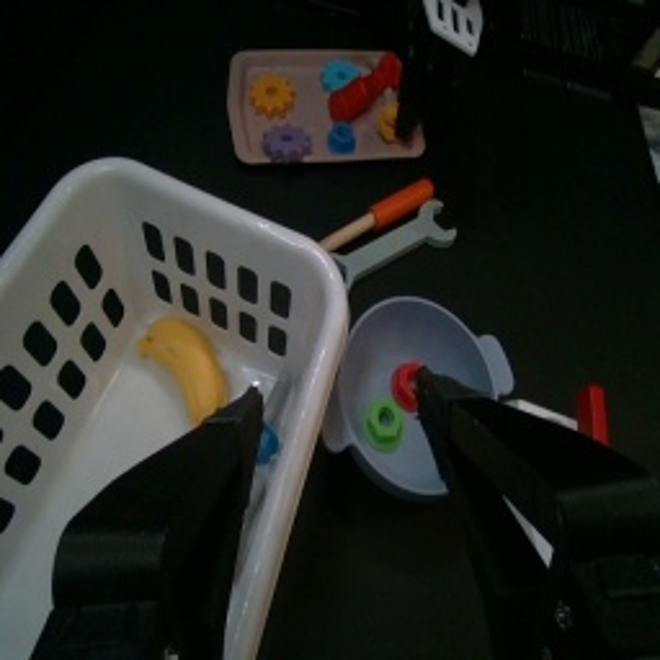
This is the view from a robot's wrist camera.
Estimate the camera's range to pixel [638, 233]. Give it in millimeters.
469
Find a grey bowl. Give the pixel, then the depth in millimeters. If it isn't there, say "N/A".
[444, 341], 346 mm
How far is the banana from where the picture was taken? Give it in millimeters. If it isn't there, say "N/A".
323
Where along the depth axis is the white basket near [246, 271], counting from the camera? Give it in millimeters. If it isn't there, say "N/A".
283
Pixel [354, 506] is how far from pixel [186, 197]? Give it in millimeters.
214
